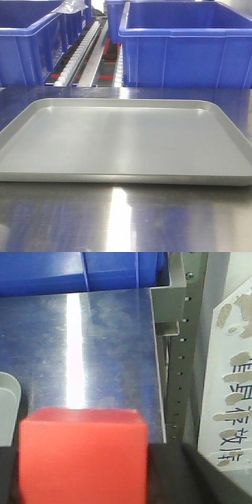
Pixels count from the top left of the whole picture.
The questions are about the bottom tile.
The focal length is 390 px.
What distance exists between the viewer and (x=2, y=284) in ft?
1.634

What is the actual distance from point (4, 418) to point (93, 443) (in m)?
0.295

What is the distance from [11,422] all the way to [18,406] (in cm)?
1.8

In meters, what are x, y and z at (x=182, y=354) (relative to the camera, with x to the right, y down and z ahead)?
(0.111, -0.048, 0.803)

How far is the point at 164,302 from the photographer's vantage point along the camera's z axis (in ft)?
1.750

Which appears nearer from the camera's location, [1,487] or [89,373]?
[1,487]

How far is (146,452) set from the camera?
0.104 m

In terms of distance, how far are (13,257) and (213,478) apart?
43.1cm

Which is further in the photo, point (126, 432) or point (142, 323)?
point (142, 323)

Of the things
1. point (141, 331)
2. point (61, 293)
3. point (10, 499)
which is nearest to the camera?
point (10, 499)

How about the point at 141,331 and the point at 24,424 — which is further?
the point at 141,331

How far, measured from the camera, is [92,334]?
17.80 inches

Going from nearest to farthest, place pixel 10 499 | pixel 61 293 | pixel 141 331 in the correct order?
pixel 10 499, pixel 141 331, pixel 61 293

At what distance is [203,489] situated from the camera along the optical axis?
9.6cm

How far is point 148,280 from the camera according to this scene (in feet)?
1.687

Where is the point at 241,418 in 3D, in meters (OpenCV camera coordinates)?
(0.289, 0.102, 1.050)

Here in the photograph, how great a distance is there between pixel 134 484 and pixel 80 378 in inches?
12.23

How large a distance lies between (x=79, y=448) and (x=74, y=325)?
1.226ft

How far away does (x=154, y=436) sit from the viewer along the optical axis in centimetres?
36.1

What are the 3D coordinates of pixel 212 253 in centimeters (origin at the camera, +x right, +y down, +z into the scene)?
(16.4, -23.9, 77.3)

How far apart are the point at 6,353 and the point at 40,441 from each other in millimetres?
359

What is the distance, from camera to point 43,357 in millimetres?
432

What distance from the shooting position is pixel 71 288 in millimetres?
511
